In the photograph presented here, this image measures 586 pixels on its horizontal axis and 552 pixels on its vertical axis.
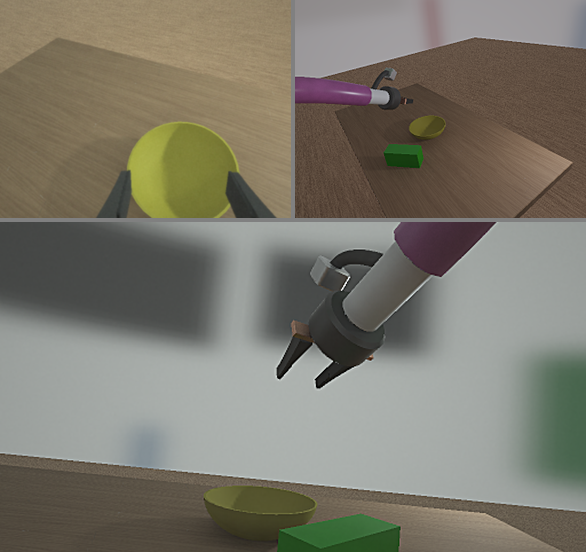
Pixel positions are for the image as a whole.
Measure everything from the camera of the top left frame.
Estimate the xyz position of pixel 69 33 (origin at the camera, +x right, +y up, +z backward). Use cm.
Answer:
(-90.3, 90.4, -241.2)

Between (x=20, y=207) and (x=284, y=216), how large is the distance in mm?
385

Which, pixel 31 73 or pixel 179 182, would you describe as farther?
pixel 31 73

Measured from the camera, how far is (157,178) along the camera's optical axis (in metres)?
0.309

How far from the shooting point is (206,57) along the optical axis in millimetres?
1760

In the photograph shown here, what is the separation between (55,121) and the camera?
0.429 m

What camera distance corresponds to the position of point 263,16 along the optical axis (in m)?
2.142

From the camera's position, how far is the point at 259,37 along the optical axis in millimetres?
1878

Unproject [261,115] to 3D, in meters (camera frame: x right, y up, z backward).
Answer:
(0.225, -0.013, -0.367)

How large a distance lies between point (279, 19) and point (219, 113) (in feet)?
7.690

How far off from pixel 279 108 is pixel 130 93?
31.1 cm

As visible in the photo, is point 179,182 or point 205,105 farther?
point 205,105

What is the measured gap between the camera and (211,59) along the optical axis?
1.730 meters

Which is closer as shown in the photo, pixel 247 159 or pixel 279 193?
pixel 279 193

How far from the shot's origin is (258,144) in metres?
0.328

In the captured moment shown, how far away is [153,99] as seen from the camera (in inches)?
17.13

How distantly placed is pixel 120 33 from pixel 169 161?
2.183m
